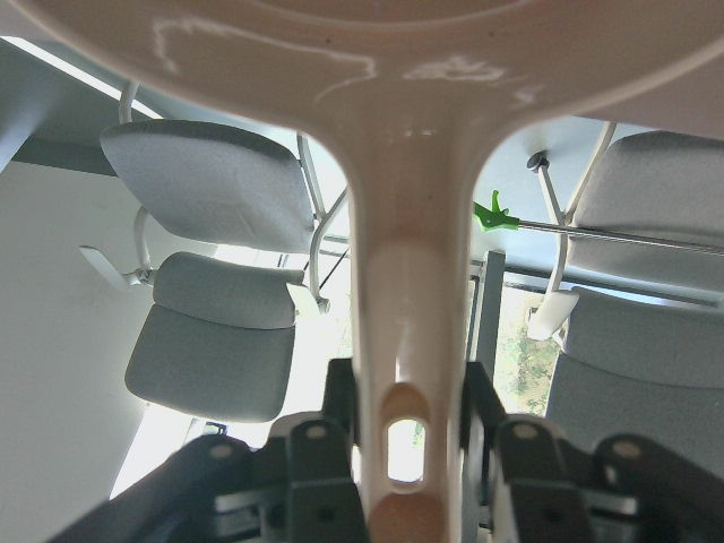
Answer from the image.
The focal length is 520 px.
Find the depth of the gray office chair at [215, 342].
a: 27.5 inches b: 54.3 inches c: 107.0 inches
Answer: b
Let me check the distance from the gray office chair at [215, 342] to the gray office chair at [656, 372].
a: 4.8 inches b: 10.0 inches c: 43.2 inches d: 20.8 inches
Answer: c
